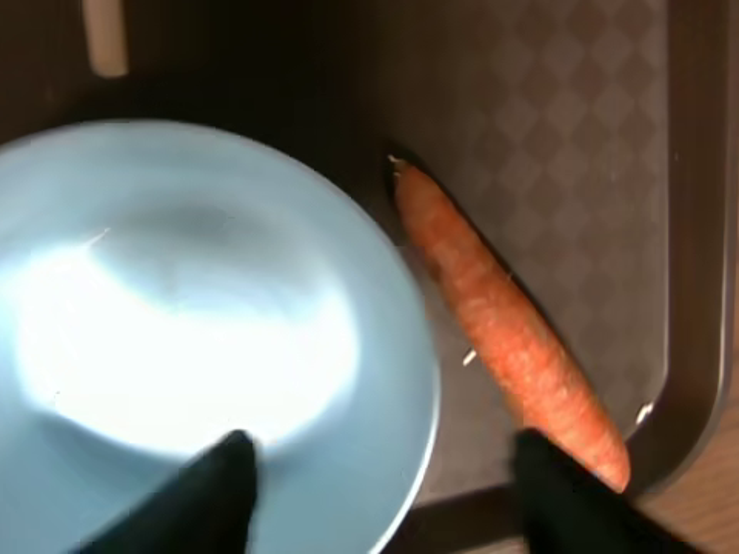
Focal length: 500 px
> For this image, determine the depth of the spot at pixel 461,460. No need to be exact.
Maybe 178 mm.
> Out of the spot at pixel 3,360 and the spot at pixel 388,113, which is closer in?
the spot at pixel 3,360
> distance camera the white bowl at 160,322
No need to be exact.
Somewhere near 138 mm.
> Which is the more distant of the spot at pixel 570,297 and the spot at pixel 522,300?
The spot at pixel 570,297 is the farther one.
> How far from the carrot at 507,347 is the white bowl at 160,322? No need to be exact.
That's roughly 99 mm.
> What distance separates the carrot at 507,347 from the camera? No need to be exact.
147 mm, roughly.
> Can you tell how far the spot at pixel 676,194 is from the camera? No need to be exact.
About 172 mm.
